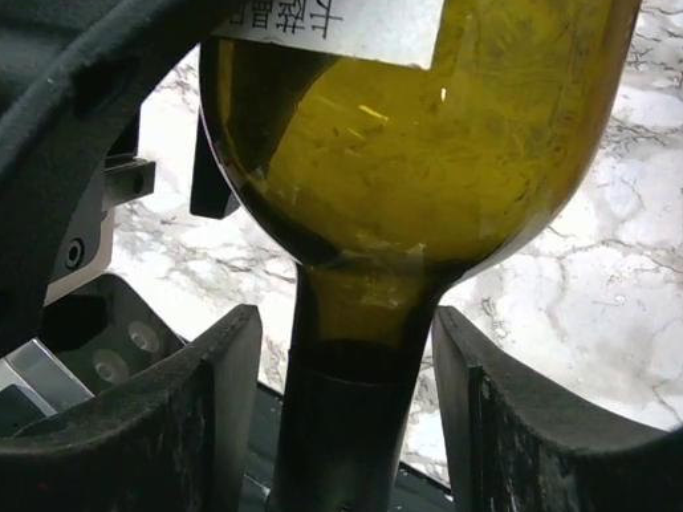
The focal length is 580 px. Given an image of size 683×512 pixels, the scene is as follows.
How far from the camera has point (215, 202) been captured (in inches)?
6.42

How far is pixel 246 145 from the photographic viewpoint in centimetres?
9.7

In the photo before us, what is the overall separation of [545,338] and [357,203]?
32.4 centimetres

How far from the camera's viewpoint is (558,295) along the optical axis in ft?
1.25

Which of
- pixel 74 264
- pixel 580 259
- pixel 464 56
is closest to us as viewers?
pixel 464 56

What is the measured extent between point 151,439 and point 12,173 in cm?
4.0

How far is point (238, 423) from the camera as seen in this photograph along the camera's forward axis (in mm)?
130

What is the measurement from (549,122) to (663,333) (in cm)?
33.2

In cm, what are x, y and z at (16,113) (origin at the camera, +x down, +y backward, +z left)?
(-1.5, -6.0, 3.3)

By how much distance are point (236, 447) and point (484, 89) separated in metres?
0.09

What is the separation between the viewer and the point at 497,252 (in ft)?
0.33

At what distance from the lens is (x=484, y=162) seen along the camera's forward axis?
0.09 meters

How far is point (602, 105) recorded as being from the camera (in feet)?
0.30

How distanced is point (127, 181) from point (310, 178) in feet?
0.23

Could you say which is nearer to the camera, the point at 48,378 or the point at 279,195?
the point at 279,195

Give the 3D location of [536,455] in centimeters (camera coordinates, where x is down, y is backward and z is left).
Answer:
(2.2, -6.4, -2.2)

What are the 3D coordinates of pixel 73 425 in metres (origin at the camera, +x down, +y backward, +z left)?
(0.023, -0.079, 0.036)

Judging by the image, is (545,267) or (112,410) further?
(545,267)

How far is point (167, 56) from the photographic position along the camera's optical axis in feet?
0.23

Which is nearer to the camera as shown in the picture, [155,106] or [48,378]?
[48,378]

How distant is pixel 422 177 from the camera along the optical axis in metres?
0.09

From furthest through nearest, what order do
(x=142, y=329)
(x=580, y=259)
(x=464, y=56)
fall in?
(x=580, y=259) → (x=142, y=329) → (x=464, y=56)

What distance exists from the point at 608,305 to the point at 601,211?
0.206ft
